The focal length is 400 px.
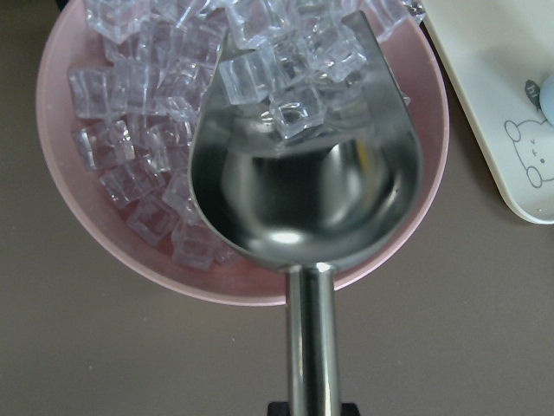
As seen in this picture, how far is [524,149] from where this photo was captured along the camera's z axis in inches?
12.88

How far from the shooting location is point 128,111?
8.22 inches

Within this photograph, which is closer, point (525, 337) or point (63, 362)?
point (63, 362)

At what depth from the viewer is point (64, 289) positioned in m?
0.249

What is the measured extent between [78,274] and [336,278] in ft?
0.547

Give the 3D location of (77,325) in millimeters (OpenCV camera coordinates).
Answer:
(-123, 73, 245)

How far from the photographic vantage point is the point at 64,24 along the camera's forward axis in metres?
0.189

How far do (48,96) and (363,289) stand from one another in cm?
22.1

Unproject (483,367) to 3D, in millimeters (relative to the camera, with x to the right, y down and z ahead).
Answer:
(146, 114, 283)

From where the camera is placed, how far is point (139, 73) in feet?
0.677

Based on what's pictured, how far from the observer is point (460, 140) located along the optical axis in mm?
321

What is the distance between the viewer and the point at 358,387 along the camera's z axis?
0.266 meters

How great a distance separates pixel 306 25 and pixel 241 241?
0.378ft

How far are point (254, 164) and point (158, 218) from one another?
0.106 m

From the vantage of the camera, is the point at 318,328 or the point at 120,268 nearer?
the point at 318,328

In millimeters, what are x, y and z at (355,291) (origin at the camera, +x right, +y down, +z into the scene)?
(54, 59, 280)

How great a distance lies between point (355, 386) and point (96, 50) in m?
0.254

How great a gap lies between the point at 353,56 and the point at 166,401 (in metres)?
0.221

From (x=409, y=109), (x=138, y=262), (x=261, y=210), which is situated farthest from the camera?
(x=409, y=109)

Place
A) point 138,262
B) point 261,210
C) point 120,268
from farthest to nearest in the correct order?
point 120,268
point 138,262
point 261,210

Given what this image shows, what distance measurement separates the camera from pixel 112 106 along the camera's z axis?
206mm

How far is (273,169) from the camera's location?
13.2cm

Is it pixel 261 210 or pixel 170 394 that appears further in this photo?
pixel 170 394
